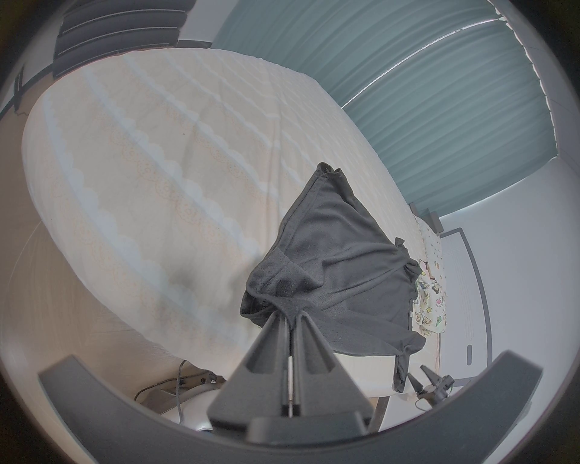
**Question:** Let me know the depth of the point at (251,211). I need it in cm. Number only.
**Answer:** 17.0

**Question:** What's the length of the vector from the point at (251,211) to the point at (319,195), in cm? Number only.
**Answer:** 13.0

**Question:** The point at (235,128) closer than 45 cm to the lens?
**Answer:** Yes.

